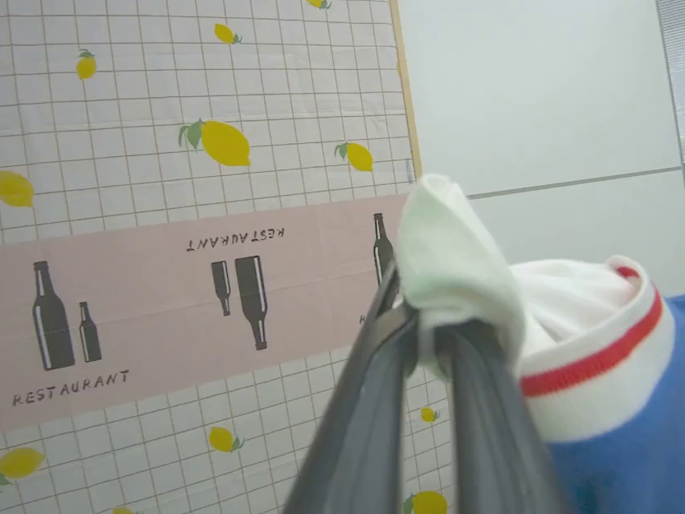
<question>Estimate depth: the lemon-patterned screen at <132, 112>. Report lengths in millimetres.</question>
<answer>approx. 537 mm</answer>
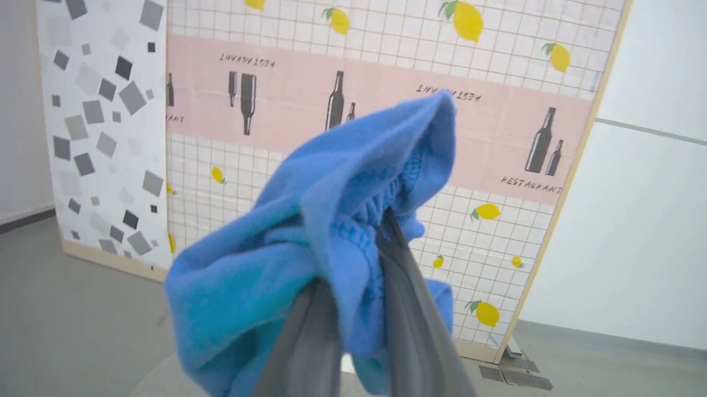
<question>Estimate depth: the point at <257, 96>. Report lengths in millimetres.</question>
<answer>approx. 805 mm</answer>
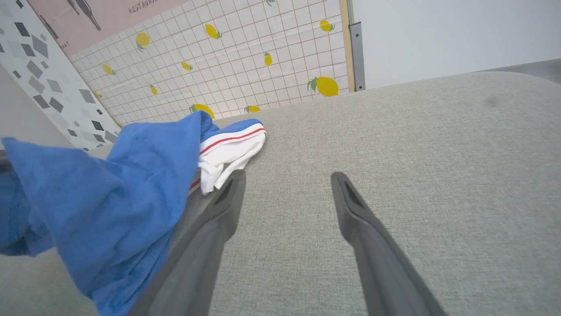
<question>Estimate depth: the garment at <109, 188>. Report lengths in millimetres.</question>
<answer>approx. 169 mm</answer>
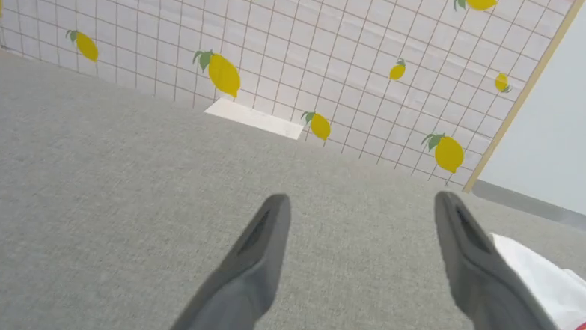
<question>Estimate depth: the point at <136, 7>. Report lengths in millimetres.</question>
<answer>approx. 881 mm</answer>
